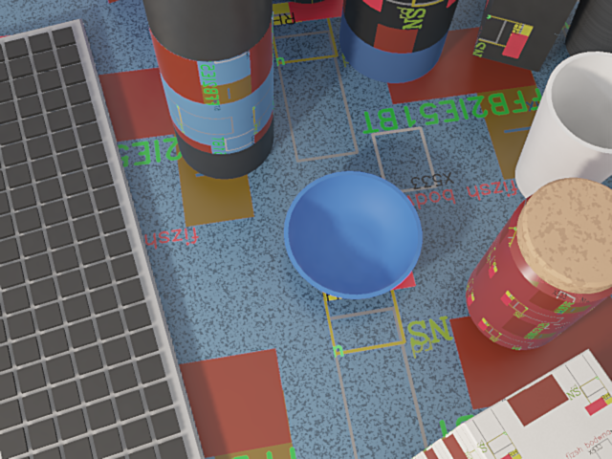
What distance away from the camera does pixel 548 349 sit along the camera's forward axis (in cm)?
52.8

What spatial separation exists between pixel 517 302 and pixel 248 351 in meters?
0.187

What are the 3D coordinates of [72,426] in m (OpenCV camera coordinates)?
(-0.151, 0.127, 0.480)

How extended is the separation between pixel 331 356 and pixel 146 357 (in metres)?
0.127

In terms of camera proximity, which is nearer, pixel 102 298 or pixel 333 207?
pixel 102 298

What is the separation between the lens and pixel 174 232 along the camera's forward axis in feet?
1.818

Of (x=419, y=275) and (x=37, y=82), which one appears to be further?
(x=37, y=82)

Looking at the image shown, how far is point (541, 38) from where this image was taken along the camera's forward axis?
1.923ft

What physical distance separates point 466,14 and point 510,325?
295 mm

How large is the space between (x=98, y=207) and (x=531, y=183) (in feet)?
1.049

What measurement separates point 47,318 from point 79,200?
0.091 meters

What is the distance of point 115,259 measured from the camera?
1.726 feet

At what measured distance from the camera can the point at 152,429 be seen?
1.587ft

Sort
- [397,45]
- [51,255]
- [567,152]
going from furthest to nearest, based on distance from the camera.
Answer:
[397,45] > [51,255] > [567,152]

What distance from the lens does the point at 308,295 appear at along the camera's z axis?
538mm

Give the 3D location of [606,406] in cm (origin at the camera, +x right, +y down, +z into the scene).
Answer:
(13.2, 7.8, 32.7)

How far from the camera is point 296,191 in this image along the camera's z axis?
1.874 feet

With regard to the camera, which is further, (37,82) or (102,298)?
(37,82)

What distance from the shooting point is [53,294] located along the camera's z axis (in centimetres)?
51.5

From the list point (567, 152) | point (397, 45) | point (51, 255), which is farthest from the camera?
point (397, 45)

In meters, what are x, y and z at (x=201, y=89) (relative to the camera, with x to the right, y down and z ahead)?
(-0.065, -0.087, 0.462)

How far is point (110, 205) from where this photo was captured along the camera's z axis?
543mm

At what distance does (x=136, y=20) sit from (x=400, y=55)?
0.227 m
